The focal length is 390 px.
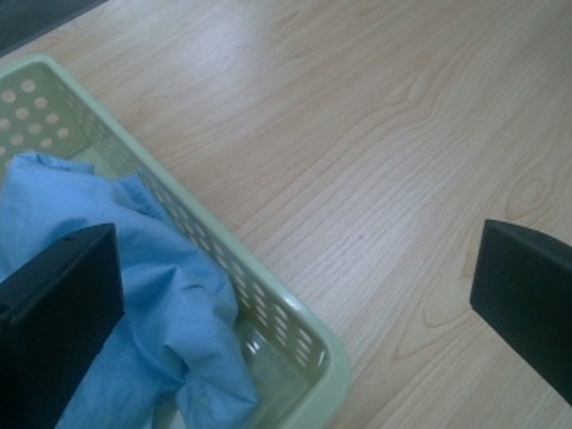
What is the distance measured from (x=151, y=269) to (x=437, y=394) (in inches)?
6.66

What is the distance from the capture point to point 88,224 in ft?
0.604

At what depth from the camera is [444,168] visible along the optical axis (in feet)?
0.980

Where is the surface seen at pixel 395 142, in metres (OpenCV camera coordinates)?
(0.086, -0.057, 0.313)

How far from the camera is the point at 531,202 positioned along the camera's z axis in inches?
11.10

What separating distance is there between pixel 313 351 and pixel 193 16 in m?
0.378

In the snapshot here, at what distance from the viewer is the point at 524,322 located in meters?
0.085

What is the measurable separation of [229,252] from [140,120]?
0.688 feet

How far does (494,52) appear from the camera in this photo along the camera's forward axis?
0.364 meters

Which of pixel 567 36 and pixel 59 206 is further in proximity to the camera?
pixel 567 36

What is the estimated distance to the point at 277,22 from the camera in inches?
15.74

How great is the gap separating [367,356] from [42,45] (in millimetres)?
441

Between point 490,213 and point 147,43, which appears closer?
point 490,213

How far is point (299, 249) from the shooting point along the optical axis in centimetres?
26.7

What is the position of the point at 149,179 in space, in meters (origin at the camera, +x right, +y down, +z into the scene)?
(-0.079, -0.020, 0.217)

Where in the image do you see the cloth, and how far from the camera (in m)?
(145,295), 0.183 m

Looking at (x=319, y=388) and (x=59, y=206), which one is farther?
(x=59, y=206)

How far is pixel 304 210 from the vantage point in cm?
28.3
